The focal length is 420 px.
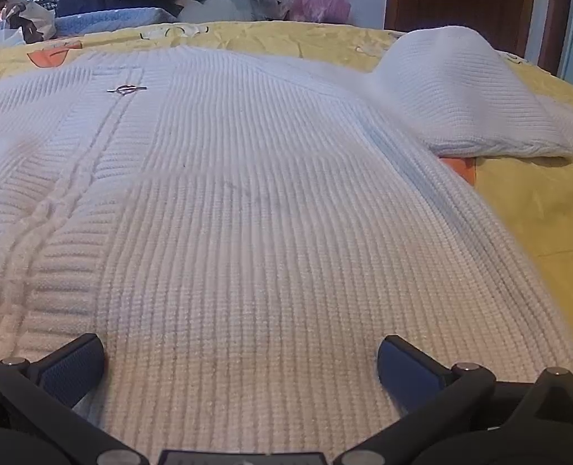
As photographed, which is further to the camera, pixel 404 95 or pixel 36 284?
pixel 404 95

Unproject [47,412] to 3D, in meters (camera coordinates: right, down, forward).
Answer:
(-0.043, 0.033, 0.062)

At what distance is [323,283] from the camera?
17.4cm

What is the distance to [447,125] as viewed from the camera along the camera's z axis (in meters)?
0.29

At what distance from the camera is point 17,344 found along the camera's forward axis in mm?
131

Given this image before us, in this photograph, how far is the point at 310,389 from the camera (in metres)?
0.13

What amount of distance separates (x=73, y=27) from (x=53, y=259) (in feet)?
2.67

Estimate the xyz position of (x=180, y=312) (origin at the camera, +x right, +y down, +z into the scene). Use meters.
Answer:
(-0.041, 0.031, 0.155)

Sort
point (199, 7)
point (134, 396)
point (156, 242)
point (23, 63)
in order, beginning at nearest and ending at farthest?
point (134, 396)
point (156, 242)
point (23, 63)
point (199, 7)

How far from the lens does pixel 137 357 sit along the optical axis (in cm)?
13.6

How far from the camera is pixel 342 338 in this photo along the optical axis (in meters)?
0.15

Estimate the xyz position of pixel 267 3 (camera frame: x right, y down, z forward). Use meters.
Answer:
(-0.067, -1.074, 1.747)

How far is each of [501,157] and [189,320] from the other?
0.866 ft

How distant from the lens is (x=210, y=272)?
174mm

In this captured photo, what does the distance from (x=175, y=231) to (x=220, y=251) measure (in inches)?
1.03

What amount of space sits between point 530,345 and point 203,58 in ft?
1.30

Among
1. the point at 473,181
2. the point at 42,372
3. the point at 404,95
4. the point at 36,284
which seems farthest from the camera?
the point at 404,95

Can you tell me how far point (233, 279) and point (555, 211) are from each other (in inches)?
8.66

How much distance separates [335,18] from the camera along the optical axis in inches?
73.83

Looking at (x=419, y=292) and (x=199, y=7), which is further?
(x=199, y=7)

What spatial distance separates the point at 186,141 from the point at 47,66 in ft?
1.06

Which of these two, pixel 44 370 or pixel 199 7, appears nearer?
pixel 44 370

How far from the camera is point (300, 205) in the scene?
0.717 ft
